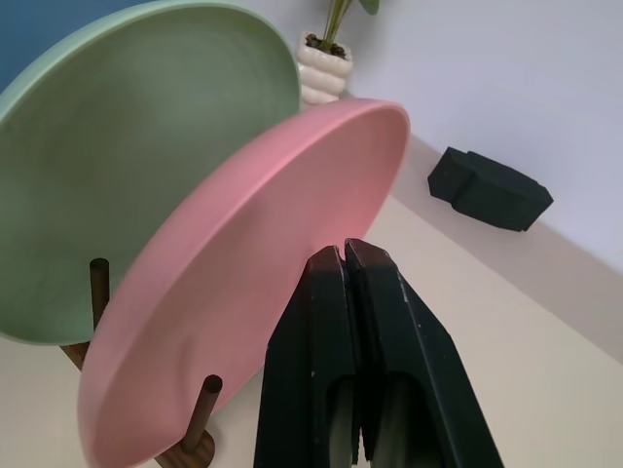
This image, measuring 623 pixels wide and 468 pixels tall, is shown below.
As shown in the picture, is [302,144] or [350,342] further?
[302,144]

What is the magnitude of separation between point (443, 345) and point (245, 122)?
17.6cm

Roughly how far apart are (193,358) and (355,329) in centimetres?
10.5

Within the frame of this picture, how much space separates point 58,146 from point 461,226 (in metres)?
0.459

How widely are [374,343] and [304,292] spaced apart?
1.7 cm

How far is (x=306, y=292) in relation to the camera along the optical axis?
0.072 m

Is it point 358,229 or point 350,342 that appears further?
point 358,229

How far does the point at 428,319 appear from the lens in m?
0.067

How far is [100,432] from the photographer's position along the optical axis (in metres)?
0.100

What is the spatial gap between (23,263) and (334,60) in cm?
51.2

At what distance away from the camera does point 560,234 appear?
57.0 cm

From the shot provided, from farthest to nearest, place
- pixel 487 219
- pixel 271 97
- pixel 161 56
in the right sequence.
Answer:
pixel 487 219 → pixel 271 97 → pixel 161 56

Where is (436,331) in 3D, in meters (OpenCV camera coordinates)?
(0.022, 0.017, 0.066)

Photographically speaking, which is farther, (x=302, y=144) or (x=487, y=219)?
(x=487, y=219)

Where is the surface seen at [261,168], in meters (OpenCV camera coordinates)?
(-0.010, -0.014, 0.086)

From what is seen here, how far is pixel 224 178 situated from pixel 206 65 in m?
0.106

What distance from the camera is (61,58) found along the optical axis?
0.101 metres

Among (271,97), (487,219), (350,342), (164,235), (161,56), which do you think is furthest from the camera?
(487,219)

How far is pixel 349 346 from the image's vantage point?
60 mm

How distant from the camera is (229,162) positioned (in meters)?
0.092

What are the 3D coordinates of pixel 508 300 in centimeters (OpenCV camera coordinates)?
(21.3, 7.2, 40.4)

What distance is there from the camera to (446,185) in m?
0.514

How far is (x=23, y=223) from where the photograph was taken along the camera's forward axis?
0.479 feet
